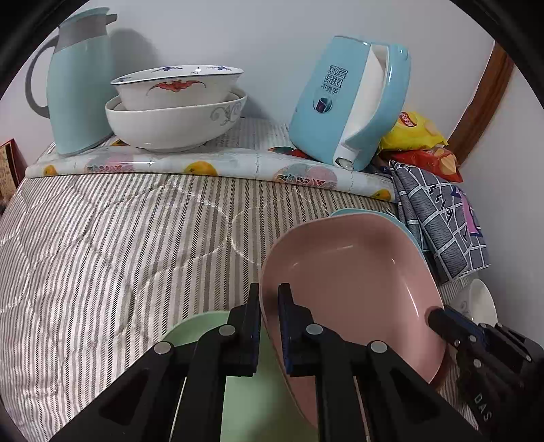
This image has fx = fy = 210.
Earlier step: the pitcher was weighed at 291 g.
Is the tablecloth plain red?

No, it is pale with dark stripes.

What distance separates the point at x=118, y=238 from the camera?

16.3 cm

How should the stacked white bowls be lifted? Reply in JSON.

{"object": "stacked white bowls", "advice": "Lift the top bowl first by its rim, keep it level, then lift the lower one."}

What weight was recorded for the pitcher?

291 g

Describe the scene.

A black robot gripper reaches over a table covered with a striped cloth, close to a pinkish-brown oval dish and a green plate. Along the back are blue pitcher-like containers, stacked white bowls, a rolled patterned cloth or mat, colourful packets and a folded dark checked cloth. A pale wall stands behind them.

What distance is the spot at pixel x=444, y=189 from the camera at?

25.3 cm

